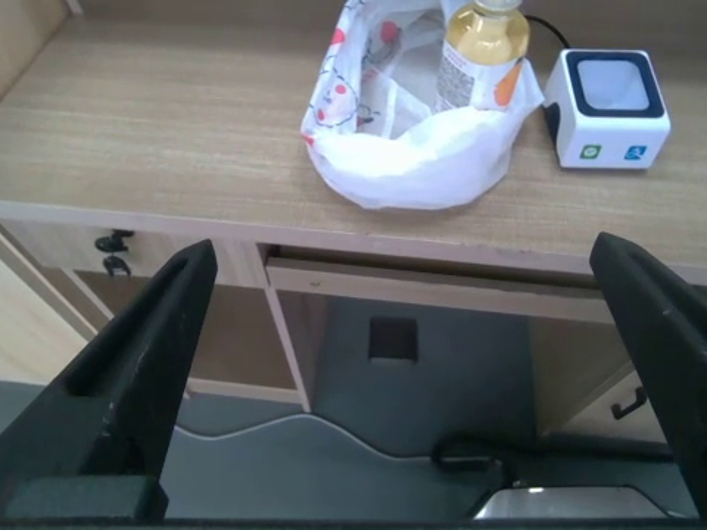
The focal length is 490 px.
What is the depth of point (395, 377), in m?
1.120
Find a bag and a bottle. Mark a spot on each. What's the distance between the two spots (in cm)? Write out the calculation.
Bag: at (401, 156), depth ≈ 41.5 cm
Bottle: at (489, 28), depth ≈ 38.0 cm
Gap across the image ≈ 11.4 cm
Depth gap = 41.5 - 38.0 = 3.5 cm
Total distance = √(gap across the image² + depth gap²) = √(11.4² + 3.5²) = 11.9 cm
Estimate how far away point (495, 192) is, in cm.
48.1
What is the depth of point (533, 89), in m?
0.503
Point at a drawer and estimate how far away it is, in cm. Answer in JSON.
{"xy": [59, 243], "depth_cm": 54.0}
